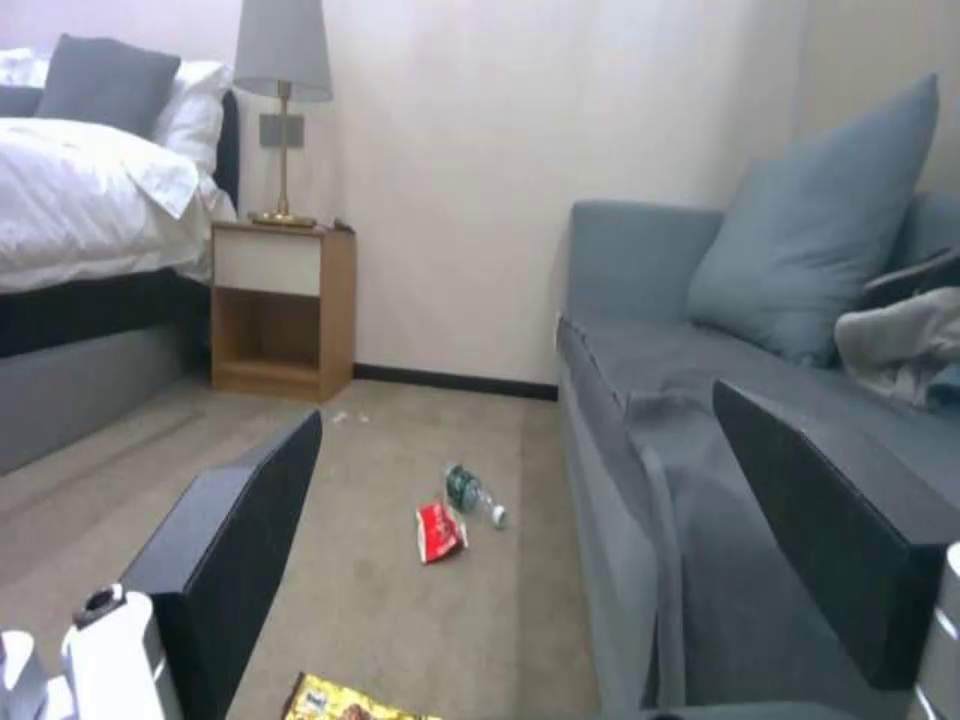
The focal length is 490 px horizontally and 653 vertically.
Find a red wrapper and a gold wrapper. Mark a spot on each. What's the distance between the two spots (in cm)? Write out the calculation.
Red wrapper: pixel (441, 533), depth ≈ 94.8 cm
Gold wrapper: pixel (308, 693), depth ≈ 59.1 cm
Offset in the image plane ≈ 14.2 cm
Depth offset = 94.8 - 59.1 = 35.7 cm
Total distance = sqrt(offset in the image plane^2 + depth offset^2) = sqrt(14.2^2 + 35.7^2) = 38.4 cm
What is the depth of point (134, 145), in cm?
137.2
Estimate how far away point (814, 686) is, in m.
0.354
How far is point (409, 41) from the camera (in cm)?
182.0
